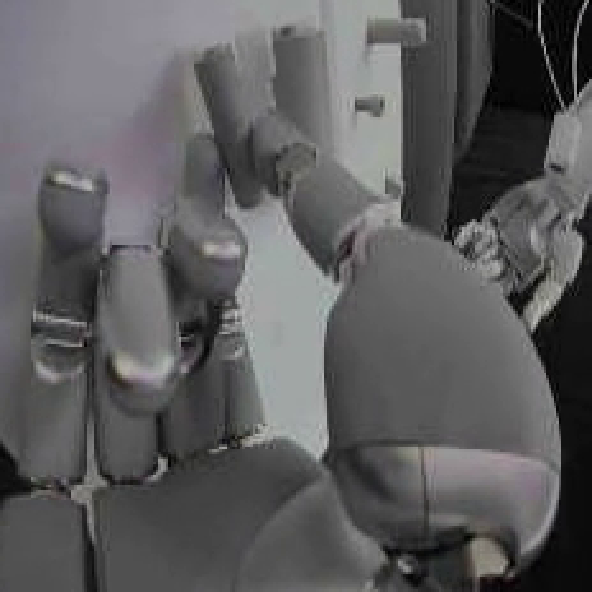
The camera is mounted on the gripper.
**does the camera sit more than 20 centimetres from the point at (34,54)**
nope

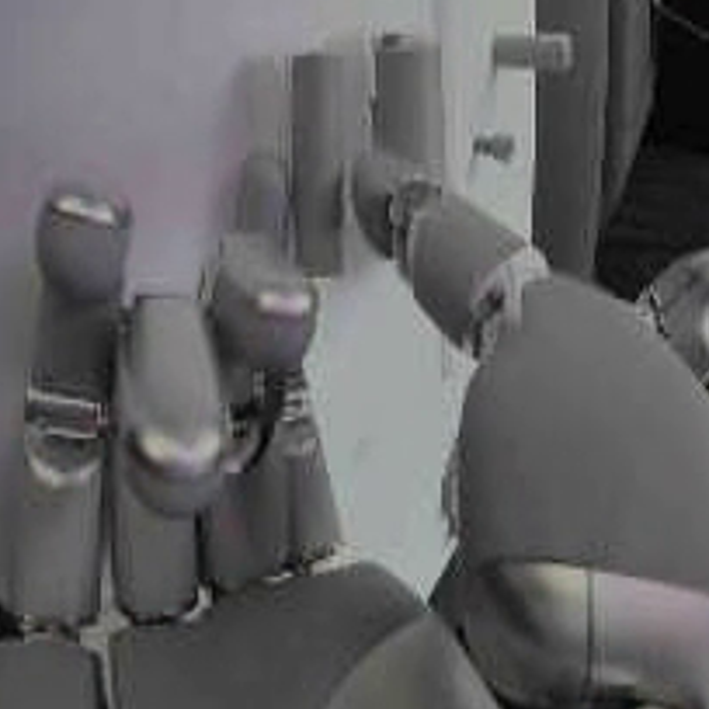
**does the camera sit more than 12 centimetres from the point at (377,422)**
yep

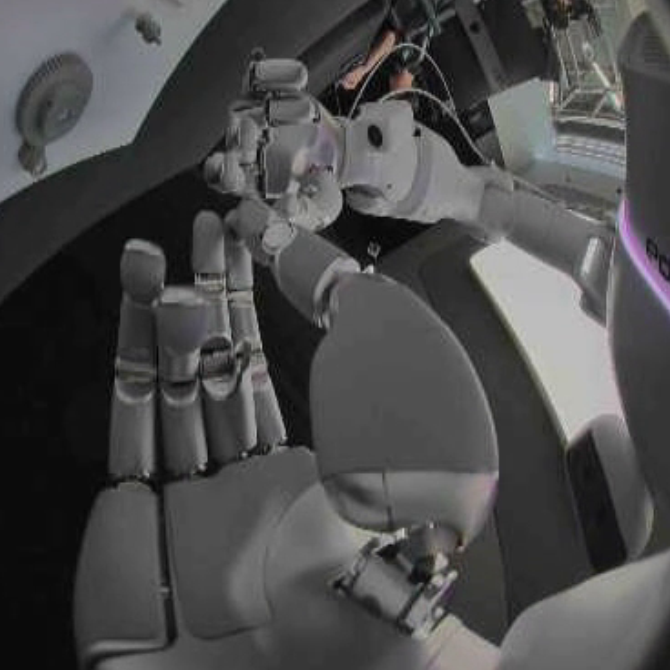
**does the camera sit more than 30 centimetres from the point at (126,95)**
nope

